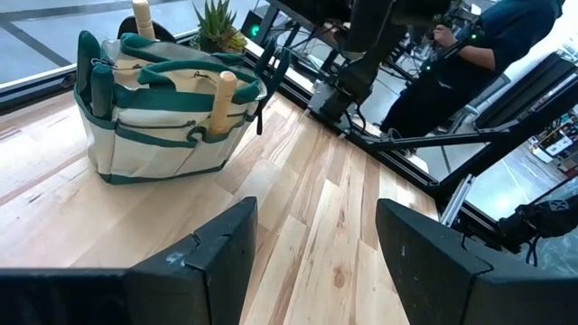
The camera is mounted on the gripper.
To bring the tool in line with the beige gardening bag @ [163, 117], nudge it left.
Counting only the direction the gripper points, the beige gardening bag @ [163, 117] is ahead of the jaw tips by 19.7 cm.
